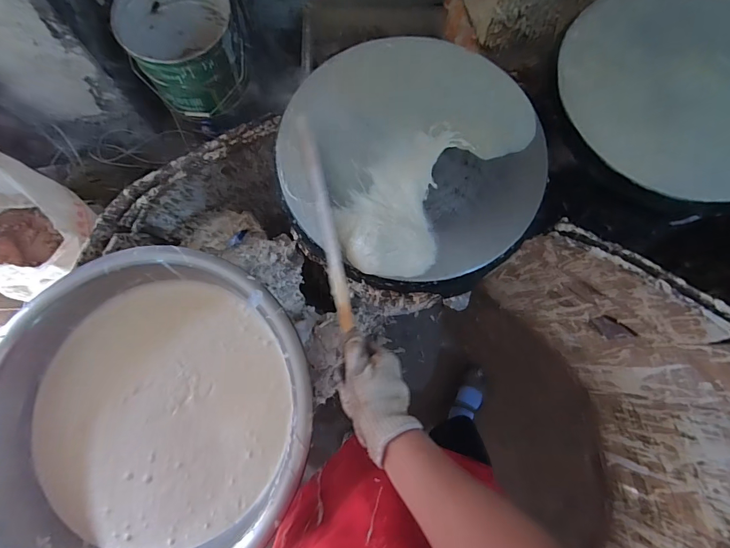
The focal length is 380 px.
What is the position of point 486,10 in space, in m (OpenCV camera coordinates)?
(0.251, -0.543, 0.796)

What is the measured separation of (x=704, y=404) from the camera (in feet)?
2.672

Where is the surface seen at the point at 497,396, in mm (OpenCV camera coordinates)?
(474, 436, 1375)

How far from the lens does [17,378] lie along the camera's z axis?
61.6cm

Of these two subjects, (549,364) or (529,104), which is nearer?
(529,104)

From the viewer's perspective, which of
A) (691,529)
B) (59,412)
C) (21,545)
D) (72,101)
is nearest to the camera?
(21,545)

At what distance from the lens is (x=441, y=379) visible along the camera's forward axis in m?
1.228

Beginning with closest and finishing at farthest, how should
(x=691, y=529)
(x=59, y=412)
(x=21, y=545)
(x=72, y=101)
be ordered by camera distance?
(x=21, y=545) < (x=59, y=412) < (x=691, y=529) < (x=72, y=101)

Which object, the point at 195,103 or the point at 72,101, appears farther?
the point at 72,101

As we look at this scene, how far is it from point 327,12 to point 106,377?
4.522 feet

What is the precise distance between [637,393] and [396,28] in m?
1.451

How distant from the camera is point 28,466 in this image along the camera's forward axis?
614 mm

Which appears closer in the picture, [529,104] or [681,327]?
[529,104]

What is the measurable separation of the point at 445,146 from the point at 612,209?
335 mm

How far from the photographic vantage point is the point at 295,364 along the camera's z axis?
0.576 metres

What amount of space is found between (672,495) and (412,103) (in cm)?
115.3

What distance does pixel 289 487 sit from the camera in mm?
529

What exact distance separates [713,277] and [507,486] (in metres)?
0.918

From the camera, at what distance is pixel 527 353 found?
53.32 inches

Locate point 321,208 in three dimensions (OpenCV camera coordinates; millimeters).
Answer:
(-58, -87, 516)

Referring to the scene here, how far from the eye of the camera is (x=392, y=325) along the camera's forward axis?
1.361m

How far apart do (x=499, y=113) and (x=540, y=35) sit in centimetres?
44.5

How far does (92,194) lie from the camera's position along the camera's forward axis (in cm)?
117.8
